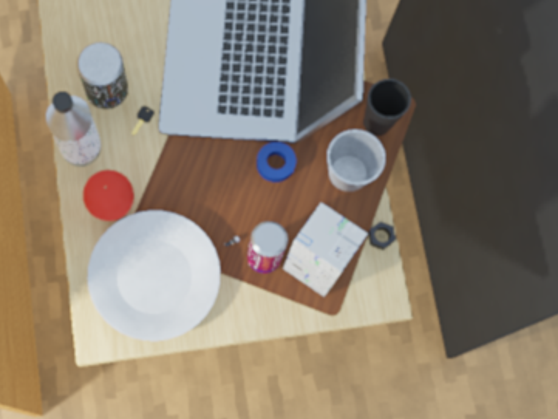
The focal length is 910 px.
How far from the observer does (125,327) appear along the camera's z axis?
1406mm

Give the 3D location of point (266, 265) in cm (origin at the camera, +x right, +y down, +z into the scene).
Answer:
(-2.0, 8.5, 139.8)

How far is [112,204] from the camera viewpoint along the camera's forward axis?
1.406 metres

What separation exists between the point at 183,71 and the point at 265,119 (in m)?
0.162

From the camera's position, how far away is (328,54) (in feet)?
4.749

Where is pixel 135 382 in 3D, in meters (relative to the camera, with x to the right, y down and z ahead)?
(-0.360, 0.434, 2.249)

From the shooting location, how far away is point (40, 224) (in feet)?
7.674

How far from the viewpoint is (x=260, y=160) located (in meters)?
1.495

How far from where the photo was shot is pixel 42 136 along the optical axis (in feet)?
7.887

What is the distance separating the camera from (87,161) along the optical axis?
1.474 meters

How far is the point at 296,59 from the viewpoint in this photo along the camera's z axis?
1.555 m

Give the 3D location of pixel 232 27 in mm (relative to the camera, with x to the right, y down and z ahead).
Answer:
(-80, -311, 1562)

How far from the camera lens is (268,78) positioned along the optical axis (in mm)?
1541
